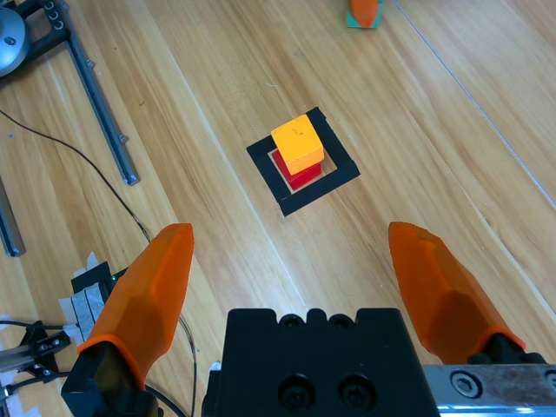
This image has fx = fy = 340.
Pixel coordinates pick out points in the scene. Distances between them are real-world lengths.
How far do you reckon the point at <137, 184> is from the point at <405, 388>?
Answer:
Around 441 mm, point to point.
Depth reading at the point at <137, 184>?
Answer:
Roughly 447 mm from the viewpoint.
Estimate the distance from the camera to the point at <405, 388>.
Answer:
65 mm from the camera.
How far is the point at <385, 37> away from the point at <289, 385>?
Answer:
Approximately 458 mm.
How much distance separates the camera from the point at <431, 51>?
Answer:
410 mm or so.
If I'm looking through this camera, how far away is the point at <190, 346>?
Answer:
It's about 399 mm away.
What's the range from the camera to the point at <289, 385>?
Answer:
Close to 68 mm.
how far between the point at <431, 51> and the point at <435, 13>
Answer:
That's roughly 52 mm.
